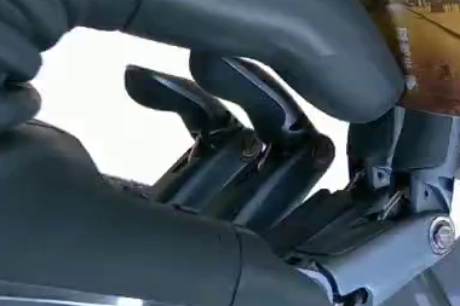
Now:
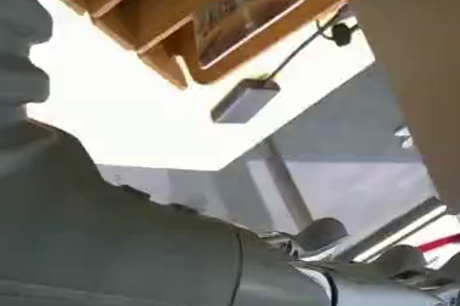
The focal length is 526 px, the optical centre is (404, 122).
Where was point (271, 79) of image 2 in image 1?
out of view
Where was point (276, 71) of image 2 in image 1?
out of view
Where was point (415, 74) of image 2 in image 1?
out of view
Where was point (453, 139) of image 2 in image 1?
out of view
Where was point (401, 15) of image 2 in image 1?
out of view
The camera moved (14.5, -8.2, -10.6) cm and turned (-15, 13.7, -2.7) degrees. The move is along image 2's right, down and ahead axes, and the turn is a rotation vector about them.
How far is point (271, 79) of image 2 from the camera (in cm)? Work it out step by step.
Match in image 1: out of view, so can't triangulate
Depth ~ 59.3 cm
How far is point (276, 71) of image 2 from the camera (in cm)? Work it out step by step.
Match in image 1: out of view, so can't triangulate
Depth ~ 58.5 cm
